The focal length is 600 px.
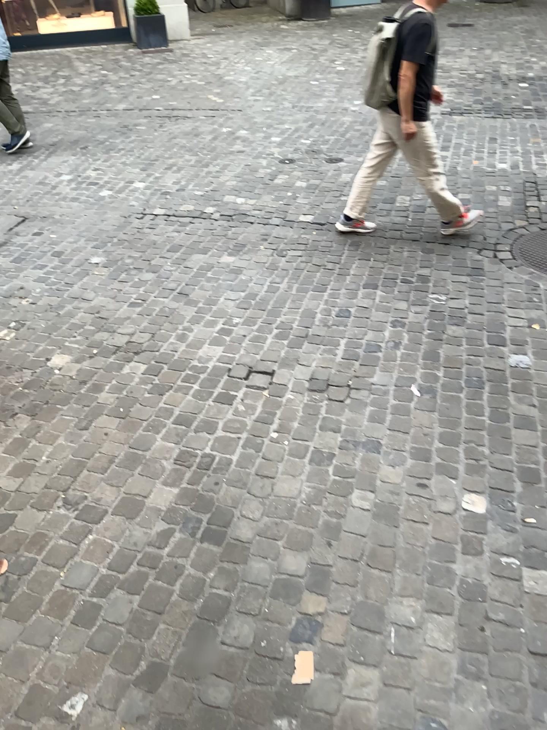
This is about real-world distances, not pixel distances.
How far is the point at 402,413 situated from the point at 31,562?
62.9 inches

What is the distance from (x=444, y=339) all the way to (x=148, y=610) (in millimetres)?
2003

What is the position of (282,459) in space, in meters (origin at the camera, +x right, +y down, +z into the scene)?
(0.04, 0.42, 2.48)

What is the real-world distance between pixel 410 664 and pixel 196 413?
54.7 inches

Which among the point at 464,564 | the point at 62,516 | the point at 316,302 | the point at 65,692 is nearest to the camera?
the point at 65,692

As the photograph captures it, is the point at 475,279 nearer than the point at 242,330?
No

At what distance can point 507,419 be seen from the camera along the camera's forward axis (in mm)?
2617

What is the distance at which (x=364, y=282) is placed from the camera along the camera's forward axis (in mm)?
3719

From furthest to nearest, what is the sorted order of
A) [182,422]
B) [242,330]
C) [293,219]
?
[293,219] > [242,330] > [182,422]

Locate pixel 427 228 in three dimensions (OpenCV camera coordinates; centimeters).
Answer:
(113, -94, 440)

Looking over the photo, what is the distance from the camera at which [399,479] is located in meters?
2.37

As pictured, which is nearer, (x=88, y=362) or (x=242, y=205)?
(x=88, y=362)

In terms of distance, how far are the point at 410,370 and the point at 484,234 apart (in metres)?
1.87

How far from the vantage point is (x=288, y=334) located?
326 cm

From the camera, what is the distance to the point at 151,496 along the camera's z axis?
7.64 ft

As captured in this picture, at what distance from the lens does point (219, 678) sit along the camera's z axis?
1732 mm

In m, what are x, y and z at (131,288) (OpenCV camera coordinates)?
(-0.88, -0.43, 3.75)

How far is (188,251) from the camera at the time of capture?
420 centimetres

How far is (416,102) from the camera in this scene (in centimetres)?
362

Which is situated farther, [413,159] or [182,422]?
[413,159]

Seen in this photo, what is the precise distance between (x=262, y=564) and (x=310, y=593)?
0.20 m

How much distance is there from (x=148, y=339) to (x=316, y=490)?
138 centimetres

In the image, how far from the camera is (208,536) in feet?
7.11
